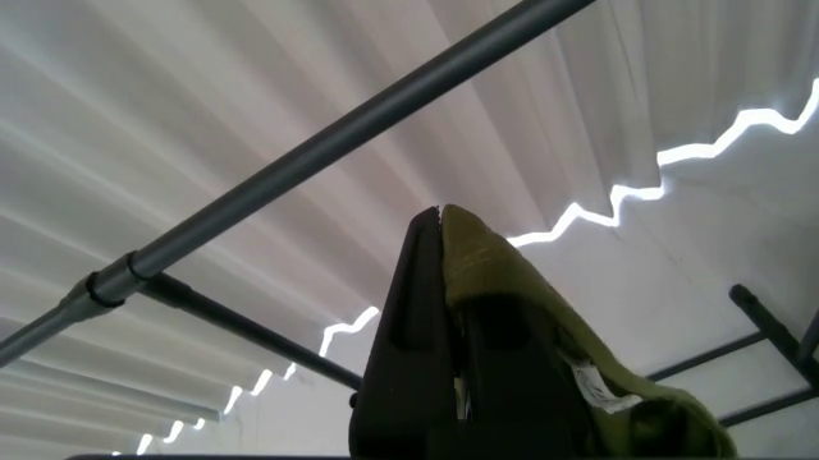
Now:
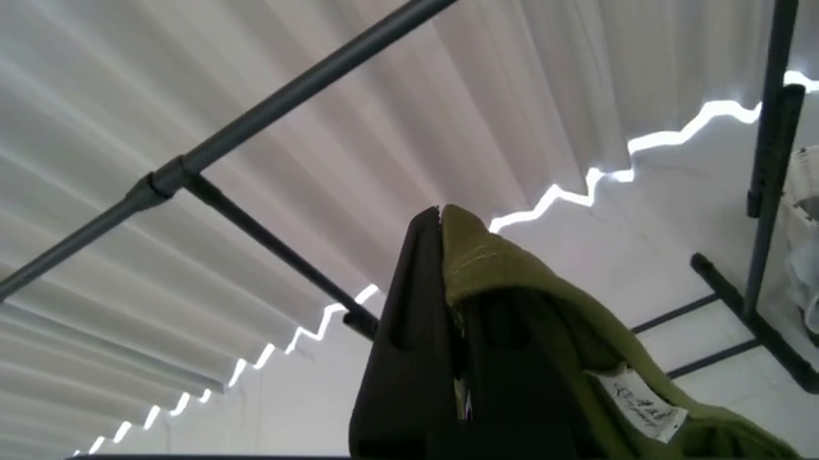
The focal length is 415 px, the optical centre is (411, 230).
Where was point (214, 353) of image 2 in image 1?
[207, 382]
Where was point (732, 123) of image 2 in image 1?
[771, 133]
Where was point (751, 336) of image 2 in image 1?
[805, 384]
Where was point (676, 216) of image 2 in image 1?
[711, 240]
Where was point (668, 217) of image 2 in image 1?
[702, 241]
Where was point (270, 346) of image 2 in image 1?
[267, 373]
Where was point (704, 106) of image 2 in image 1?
[739, 115]
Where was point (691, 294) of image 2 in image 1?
[732, 331]
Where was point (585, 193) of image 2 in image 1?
[610, 214]
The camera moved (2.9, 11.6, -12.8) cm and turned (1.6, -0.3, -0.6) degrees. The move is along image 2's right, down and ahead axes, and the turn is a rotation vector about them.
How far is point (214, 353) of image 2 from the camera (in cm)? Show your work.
In image 1: (207, 382)
Lens distortion: small
With the camera's turn undone = (207, 382) rotated by (-1.6, 0.3, 0.6) degrees = (206, 393)
Disparity in y = 393 - 353 = 40 px
Pixels from centre = 393 - 230 = 163 px
Depth = (focal length * move down - pixels from centre * move ahead) / disparity = (415 * 11.6 - 163 * (-12.8)) / 40 = (4814 - (-2086.4)) / 40 = 6900.4 / 40 = 172.5 cm
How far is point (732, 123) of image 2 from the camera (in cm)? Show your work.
In image 1: (771, 133)
Lens distortion: small
With the camera's turn undone = (771, 133) rotated by (-1.6, 0.3, 0.6) degrees = (774, 149)
Disparity in x = 774 - 732 = 42 px
Pixels from centre = 774 - 411 = 363 px
Depth = (focal length * move right - pixels from centre * move ahead) / disparity = (415 * 2.9 - 363 * (-12.8)) / 42 = (1203.5 - (-4646.4)) / 42 = 5849.9 / 42 = 139.3 cm
